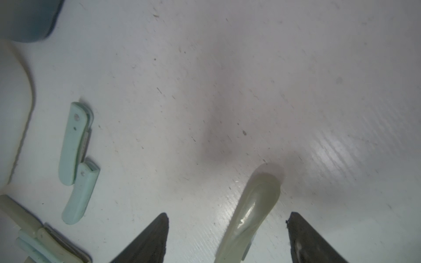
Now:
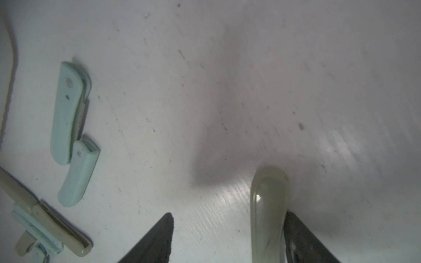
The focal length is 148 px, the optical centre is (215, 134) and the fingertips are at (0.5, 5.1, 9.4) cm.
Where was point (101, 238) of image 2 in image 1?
[100, 253]
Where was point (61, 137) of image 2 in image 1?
[67, 161]
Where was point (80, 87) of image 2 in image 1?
[84, 120]
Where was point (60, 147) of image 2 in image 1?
[66, 170]
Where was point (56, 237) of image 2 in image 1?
[57, 258]
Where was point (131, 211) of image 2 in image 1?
[126, 221]
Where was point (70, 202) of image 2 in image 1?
[72, 219]
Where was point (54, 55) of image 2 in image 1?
[65, 97]
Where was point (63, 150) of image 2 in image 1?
[69, 172]
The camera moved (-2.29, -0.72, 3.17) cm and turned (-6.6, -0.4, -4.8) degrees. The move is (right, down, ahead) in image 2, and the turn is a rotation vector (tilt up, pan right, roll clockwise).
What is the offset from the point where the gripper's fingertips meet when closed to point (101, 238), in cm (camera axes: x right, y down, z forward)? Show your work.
Match in image 1: (100, 253)
Lens distortion: small, but non-square pixels can throw off triangulation
Estimated depth: about 17.2 cm
Right of the camera: about -13.3 cm
Down from the camera: about 11.4 cm
From the fingertips = (right, down, depth) - fingertips = (-13.3, 11.4, 17.2) - (0.5, 5.1, 9.4) = (-13.8, 6.3, 7.8) cm
Between the fingers? no
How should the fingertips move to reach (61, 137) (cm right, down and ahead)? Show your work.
Match in image 1: (67, 161)
Lens distortion: small
Without the rotation = (67, 161) rotated by (6.6, 0.4, 4.8) degrees = (69, 131)
Shift in x = 69 - 61 = 8 px, too small to triangulate
Estimated depth: about 13.4 cm
Right of the camera: about -14.1 cm
Down from the camera: about 0.2 cm
From the fingertips = (right, down, depth) - fingertips = (-14.1, 0.2, 13.4) - (0.5, 5.1, 9.4) = (-14.6, -4.9, 4.0) cm
Between the fingers? no
